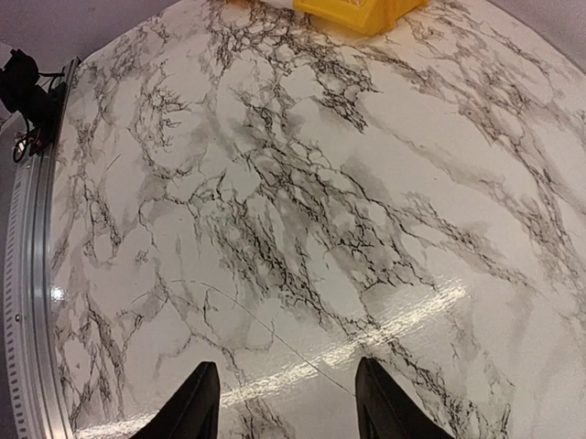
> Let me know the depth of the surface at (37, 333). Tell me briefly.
Roughly 0.273 m from the viewpoint.
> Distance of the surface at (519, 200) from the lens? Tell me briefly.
Close to 0.211 m.
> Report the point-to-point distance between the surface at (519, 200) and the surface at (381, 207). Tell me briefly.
roughly 0.122 m
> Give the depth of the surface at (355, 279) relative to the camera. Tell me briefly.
Depth: 0.222 m.
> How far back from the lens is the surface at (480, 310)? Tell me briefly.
0.188 m from the camera.
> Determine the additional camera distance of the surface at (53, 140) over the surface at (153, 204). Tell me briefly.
Looks like 0.129 m.
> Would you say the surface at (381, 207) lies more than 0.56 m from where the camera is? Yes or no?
No.
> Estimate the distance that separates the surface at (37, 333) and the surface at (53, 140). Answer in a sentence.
The distance is about 0.328 m.
